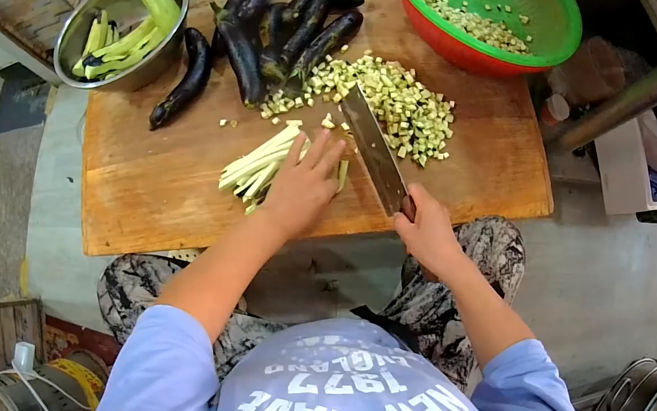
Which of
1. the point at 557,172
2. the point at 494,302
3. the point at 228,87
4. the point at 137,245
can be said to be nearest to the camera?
the point at 494,302

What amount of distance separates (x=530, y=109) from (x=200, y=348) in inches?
26.50

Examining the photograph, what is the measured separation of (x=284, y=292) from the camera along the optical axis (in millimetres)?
856

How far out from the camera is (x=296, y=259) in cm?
85.8

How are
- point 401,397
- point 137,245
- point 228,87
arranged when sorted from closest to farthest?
point 401,397
point 137,245
point 228,87

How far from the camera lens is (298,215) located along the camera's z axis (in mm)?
434

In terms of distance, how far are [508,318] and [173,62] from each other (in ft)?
2.22

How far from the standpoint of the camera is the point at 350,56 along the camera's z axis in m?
0.56

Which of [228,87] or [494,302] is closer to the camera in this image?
[494,302]

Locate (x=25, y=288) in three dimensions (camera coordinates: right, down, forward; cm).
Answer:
(-102.2, 26.2, 79.6)

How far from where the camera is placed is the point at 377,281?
870mm

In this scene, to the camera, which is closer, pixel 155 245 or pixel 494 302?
pixel 494 302

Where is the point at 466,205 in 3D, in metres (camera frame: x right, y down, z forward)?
(0.230, -0.003, 0.538)

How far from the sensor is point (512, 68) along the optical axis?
492 mm

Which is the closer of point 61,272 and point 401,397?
point 401,397

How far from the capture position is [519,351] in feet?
1.03

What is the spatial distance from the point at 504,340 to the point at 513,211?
287 millimetres

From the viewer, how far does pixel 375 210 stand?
0.53 m

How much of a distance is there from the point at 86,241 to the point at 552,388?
722 mm

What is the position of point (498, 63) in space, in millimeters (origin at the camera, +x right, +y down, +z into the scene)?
(290, -241, 493)

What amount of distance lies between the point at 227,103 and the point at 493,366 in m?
0.55

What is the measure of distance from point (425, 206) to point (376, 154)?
4.65 inches

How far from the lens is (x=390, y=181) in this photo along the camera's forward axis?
473 millimetres
